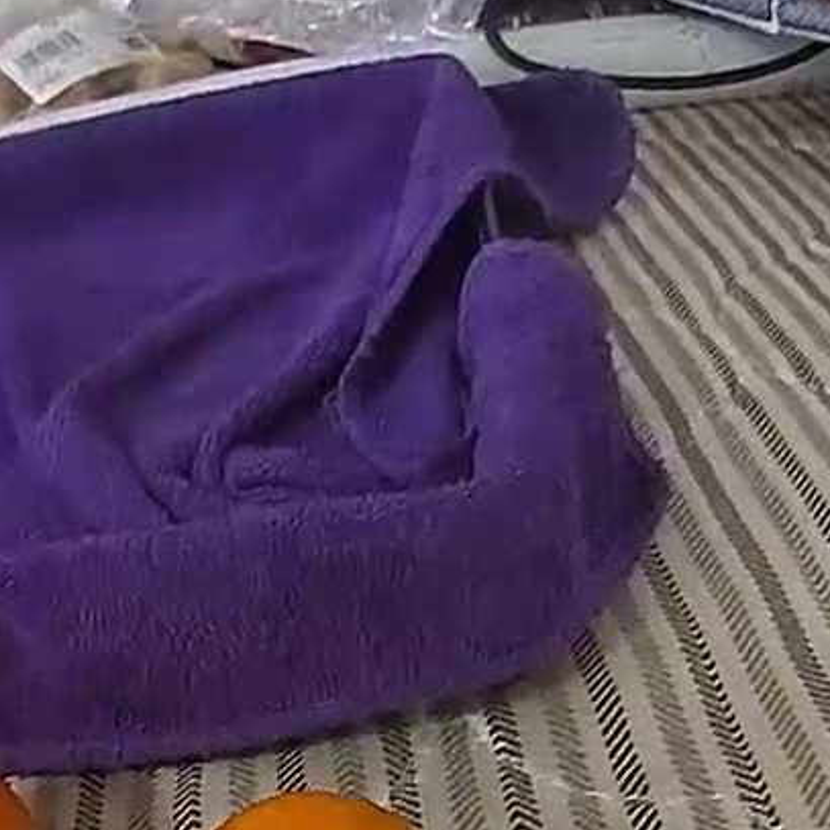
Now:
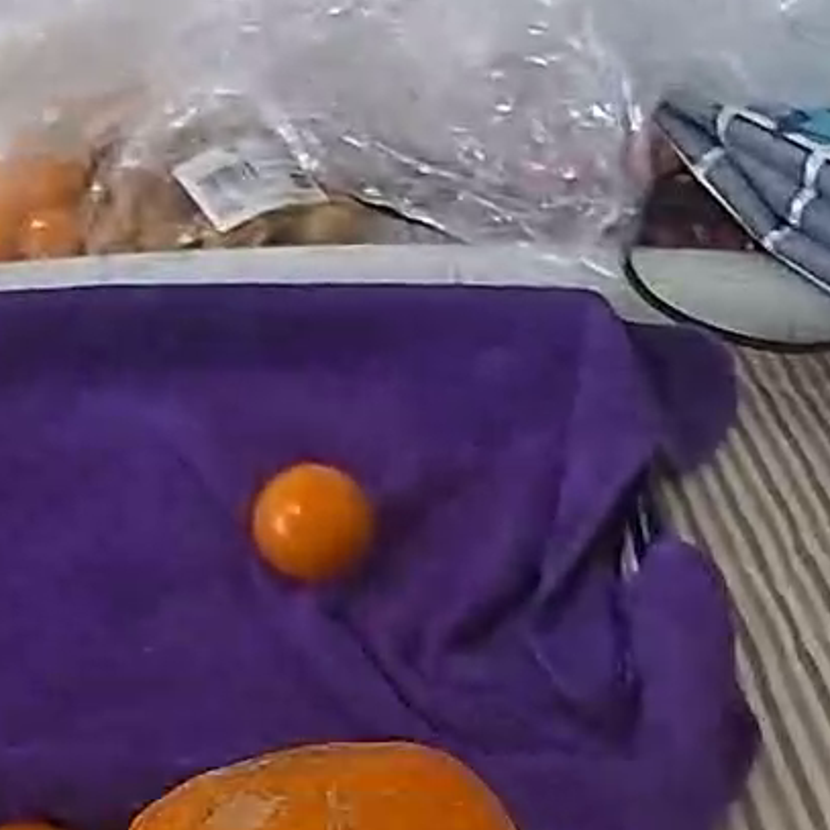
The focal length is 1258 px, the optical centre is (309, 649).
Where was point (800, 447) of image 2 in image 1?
[728, 191]
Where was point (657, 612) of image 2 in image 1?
[489, 334]
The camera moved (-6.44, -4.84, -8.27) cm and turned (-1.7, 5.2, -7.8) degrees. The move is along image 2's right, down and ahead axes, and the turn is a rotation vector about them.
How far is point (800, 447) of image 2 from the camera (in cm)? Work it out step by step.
In image 1: (728, 191)
Lens distortion: too large to triangulate
Depth ≈ 39.4 cm
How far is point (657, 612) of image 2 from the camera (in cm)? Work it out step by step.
In image 1: (489, 334)
Lens distortion: too large to triangulate
Depth ≈ 29.4 cm
